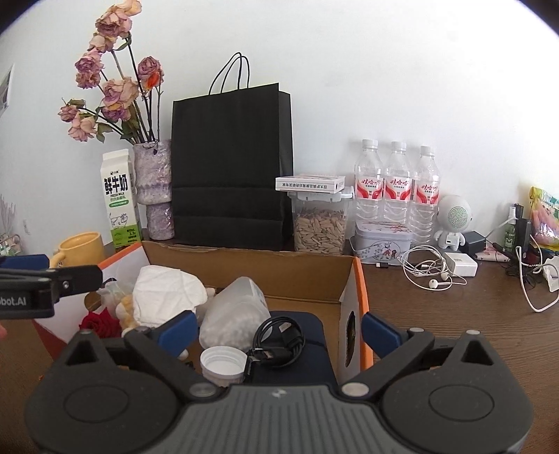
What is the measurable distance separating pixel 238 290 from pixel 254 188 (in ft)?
0.913

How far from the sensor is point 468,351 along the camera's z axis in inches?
2.68

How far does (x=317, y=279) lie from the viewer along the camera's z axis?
330mm

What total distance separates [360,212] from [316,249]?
0.391ft

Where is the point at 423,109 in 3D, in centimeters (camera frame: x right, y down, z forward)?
(30.8, -30.8, 43.5)

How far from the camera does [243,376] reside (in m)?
0.181

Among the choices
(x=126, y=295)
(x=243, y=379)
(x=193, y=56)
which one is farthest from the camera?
(x=193, y=56)

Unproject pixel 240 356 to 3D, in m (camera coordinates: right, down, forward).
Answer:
(-0.033, 0.088, 0.206)

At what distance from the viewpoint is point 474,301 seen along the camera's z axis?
12.51 inches

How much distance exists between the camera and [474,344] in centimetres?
6.8

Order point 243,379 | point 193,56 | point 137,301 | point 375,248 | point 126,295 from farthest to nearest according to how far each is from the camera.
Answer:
1. point 193,56
2. point 375,248
3. point 126,295
4. point 137,301
5. point 243,379

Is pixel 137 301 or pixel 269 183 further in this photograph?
pixel 269 183

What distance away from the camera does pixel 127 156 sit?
1.643 ft

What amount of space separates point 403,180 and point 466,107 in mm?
257

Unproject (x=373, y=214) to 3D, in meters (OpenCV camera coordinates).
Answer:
(0.189, -0.076, 0.501)

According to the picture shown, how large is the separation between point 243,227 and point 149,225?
0.857ft

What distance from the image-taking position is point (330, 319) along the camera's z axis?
0.306 m

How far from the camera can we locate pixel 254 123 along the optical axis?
1.428 feet

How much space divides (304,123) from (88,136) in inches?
19.87

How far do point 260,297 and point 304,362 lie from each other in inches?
3.31

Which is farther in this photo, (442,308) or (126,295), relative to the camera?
(442,308)

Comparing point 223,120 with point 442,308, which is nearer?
point 442,308

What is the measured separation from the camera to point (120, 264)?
323 millimetres
